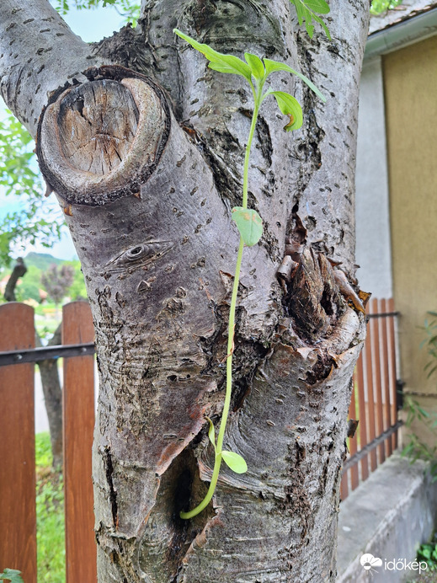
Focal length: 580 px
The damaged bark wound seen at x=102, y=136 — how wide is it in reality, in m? roughly 0.104 m
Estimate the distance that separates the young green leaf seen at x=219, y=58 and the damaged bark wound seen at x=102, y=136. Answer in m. It comes to 0.101 m.
